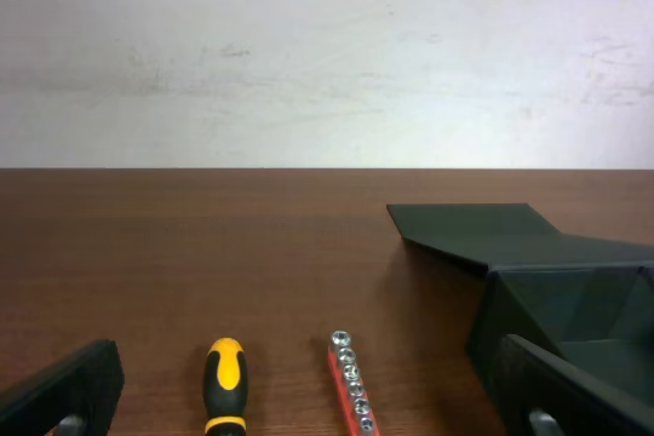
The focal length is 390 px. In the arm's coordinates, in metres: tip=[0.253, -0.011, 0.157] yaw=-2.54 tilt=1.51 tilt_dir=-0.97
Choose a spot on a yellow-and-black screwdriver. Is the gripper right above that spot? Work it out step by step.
Yellow-and-black screwdriver: at (227, 383)
Spot straight below the gripper: below the picture
Error right in the picture ≈ -0.048 m
Error up in the picture ≈ 0.103 m
Picture right, in the arm's axes = (cos(yaw), sin(yaw)) = (cos(-2.54), sin(-2.54)) = (-0.824, -0.566)
Picture up, in the arm's axes = (-sin(yaw), cos(yaw)) = (0.566, -0.824)
Move = error right × picture right + error up × picture up = -0.048 × (-0.824, -0.566) + 0.103 × (0.566, -0.824) = (0.098, -0.058) m
Goal = tip + move = (0.253, -0.011) + (0.098, -0.058) = (0.351, -0.069) m
Length of the move = √(0.098² + (-0.058)²) = 0.114 m
Lined up (within 0.02 m)? 0.114 ≥ 0.02, so no
